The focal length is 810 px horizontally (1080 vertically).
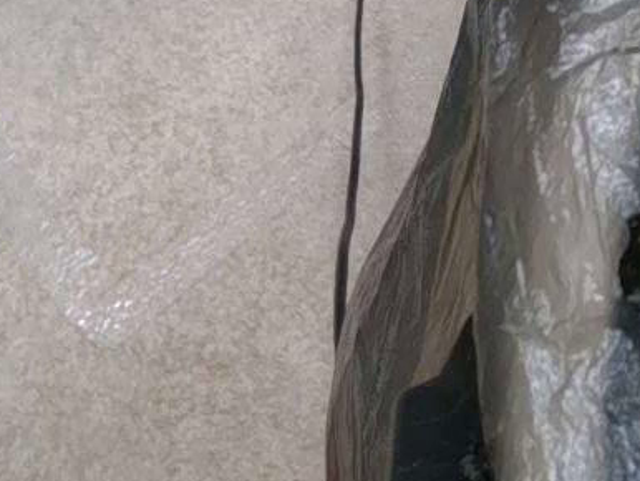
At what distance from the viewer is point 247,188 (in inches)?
29.15

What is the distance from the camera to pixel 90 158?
0.775m

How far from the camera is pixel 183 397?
631mm

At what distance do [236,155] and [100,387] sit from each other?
20.6cm

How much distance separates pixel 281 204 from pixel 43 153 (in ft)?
0.738

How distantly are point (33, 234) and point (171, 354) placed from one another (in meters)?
0.165

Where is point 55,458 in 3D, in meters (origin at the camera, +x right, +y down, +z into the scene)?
(-0.188, 0.119, 0.613)

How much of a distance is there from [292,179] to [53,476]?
271 millimetres

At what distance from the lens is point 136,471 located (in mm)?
602

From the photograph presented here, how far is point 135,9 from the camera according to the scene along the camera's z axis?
0.890m

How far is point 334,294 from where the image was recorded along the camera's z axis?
0.660 metres

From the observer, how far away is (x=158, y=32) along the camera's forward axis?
0.864 meters

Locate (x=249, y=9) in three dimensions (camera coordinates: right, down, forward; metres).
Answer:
(-0.069, -0.179, 0.873)

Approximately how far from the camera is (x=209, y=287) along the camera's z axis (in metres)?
0.685

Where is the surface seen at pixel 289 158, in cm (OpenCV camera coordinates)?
(-2.5, -5.5, 75.4)

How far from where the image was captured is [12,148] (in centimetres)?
79.1
